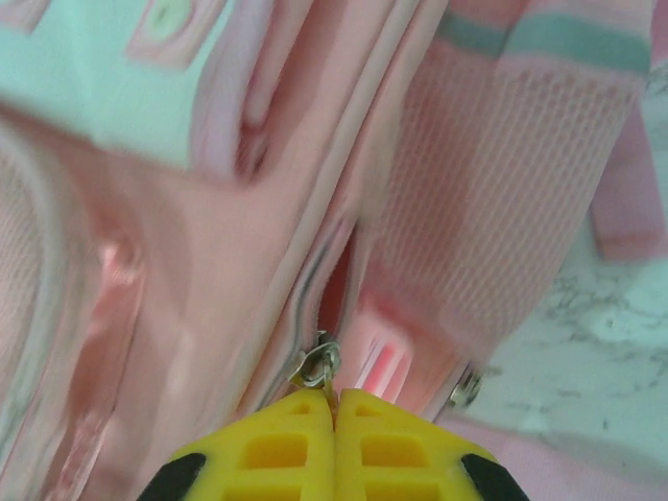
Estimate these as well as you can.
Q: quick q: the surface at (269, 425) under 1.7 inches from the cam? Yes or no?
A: No.
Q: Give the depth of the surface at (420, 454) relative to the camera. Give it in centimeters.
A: 6.8 centimeters.
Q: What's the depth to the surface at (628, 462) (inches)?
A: 6.3 inches.
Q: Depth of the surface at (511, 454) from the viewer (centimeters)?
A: 17.2 centimeters.
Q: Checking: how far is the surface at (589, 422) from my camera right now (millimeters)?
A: 165 millimeters.
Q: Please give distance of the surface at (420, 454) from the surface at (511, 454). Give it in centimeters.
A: 13.0 centimeters.
